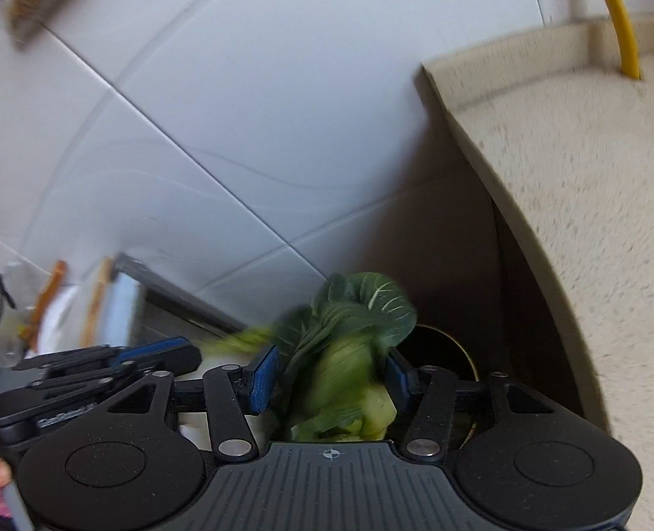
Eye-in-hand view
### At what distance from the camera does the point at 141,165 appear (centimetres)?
24.6 centimetres

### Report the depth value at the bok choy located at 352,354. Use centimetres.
12.0 centimetres

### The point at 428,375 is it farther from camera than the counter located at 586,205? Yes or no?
no

